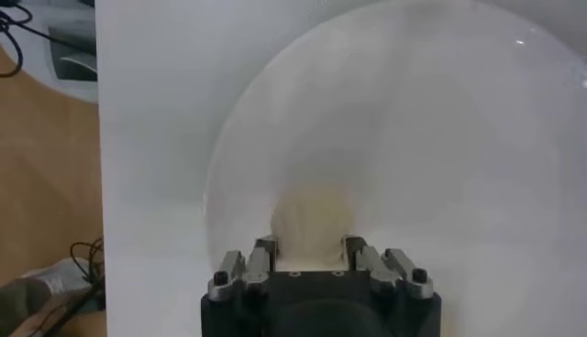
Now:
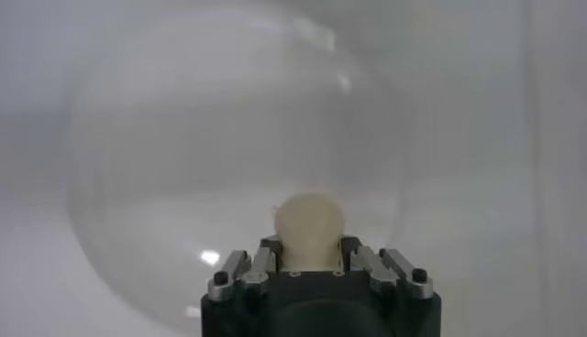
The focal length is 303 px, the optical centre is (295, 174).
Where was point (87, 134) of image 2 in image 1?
[238, 148]
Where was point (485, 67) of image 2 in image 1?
out of view
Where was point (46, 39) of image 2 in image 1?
[205, 25]
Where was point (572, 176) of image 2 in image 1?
out of view
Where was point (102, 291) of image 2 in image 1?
hidden
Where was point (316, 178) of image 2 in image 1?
[497, 242]
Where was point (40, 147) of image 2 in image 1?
[182, 153]
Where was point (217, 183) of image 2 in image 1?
[374, 228]
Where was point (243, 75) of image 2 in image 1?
[437, 100]
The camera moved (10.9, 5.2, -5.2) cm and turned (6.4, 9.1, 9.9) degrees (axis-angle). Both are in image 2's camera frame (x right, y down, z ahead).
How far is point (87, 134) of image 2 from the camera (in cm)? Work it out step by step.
Match in image 1: (238, 148)
Lens distortion: small
Corrected for the turn = (238, 148) rotated by (-6.4, -9.1, -9.9) degrees = (186, 196)
Disparity in x = 186 − 87 = 99 px
Pixels from centre = 186 − 295 = -109 px
Depth = (focal length × move right − pixels from centre × move ahead) ÷ disparity = (303 × 10.9 − (-109) × (-5.2)) ÷ 99 = (3302.7 − 566.8) ÷ 99 = 2735.9 ÷ 99 = 27.6 cm
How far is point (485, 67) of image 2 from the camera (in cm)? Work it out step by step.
Match in image 1: out of view, so can't triangulate
Depth by eye ≈ 34.1 cm
